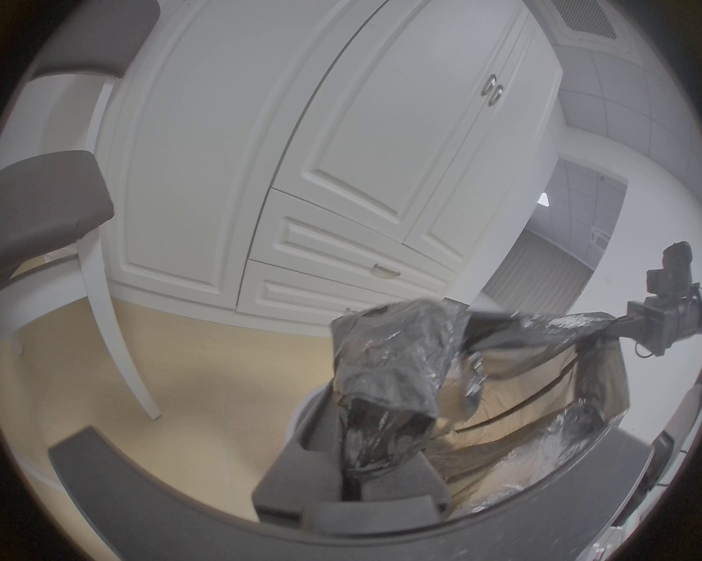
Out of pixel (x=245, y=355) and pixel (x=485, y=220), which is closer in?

pixel (x=245, y=355)

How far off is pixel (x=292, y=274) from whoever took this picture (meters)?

0.504 m

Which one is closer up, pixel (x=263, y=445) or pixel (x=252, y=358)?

pixel (x=263, y=445)

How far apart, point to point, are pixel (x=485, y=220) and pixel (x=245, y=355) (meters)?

0.969 m

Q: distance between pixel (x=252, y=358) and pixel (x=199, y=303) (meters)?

0.222 m

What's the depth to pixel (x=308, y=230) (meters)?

0.445 m

